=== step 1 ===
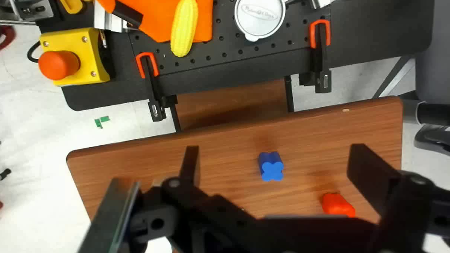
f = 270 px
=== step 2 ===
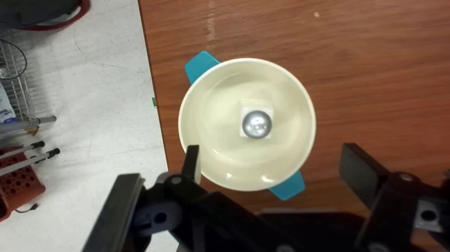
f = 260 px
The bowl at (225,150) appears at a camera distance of 29.7cm.
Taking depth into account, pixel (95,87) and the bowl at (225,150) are 99.9cm apart.
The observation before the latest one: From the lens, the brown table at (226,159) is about 49.3cm away.
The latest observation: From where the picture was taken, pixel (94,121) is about 112.8cm away.
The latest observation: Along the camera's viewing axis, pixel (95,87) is 110.3cm out.
